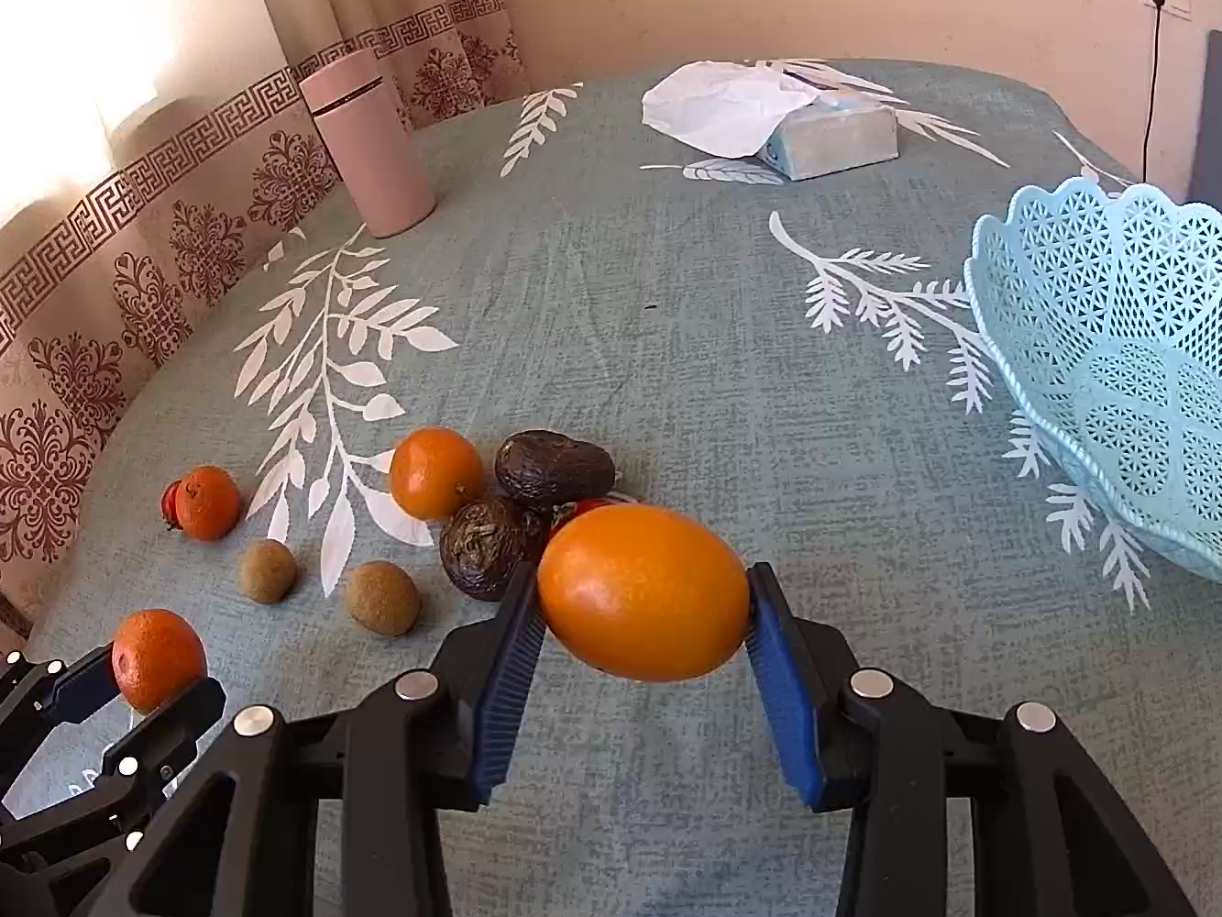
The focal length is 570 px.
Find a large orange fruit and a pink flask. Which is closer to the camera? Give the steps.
Large orange fruit: at (643, 591), depth ≈ 9.8 cm
Pink flask: at (352, 104), depth ≈ 33.4 cm
Compare the depths: 9.8 < 33.4
Closer to the camera: large orange fruit
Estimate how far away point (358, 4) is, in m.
0.52
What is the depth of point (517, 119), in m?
0.49
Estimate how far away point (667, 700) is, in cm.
15.2
